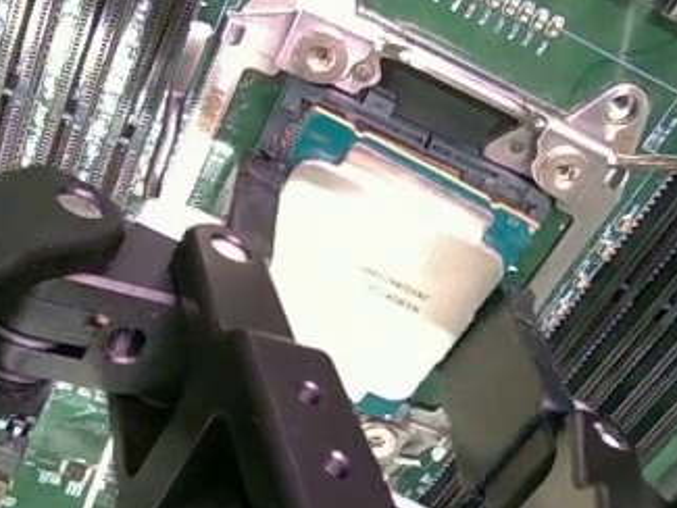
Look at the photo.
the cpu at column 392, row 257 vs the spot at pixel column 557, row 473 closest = spot at pixel column 557, row 473
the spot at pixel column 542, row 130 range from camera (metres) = 0.142
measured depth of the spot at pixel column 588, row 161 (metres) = 0.144
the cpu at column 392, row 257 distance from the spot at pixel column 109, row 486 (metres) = 0.096
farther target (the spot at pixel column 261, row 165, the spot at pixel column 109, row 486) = spot at pixel column 109, row 486
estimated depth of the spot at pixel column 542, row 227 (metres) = 0.154
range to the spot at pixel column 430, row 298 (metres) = 0.148
